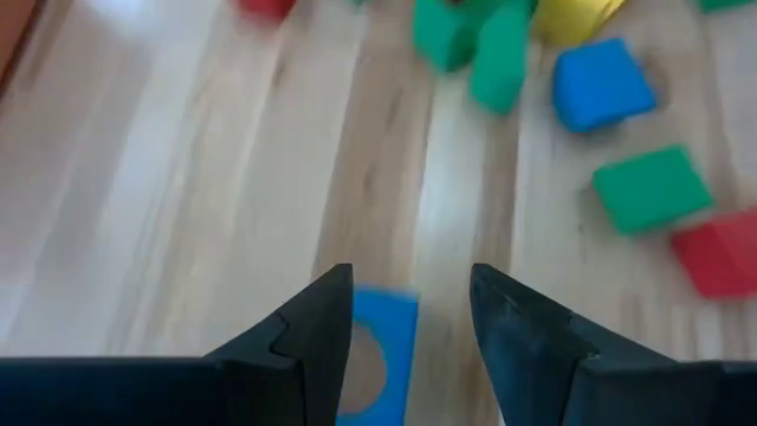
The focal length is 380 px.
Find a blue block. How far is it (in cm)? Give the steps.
Pixel: (603, 94)
Edge pixels: (586, 45), (612, 123)
Apparent span = sqrt((612 - 586)**2 + (123 - 45)**2) = 82 px
Actual span ~ 3.9 cm
Distance = focal length * actual span / apparent span = 380 * 3.9 / 82 = 18.1 cm
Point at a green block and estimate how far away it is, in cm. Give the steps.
Pixel: (651, 187)
Edge pixels: (604, 207), (694, 170)
Apparent span = sqrt((694 - 604)**2 + (207 - 170)**2) = 97 px
Actual span ~ 4.1 cm
Distance = focal length * actual span / apparent span = 380 * 4.1 / 97 = 16.1 cm
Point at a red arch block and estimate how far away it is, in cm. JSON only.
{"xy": [713, 247], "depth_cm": 14.9}
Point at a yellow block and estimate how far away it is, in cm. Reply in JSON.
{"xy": [569, 19], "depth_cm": 18.8}
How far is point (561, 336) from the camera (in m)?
0.07
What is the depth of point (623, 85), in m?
0.17
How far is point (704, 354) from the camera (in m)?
0.16
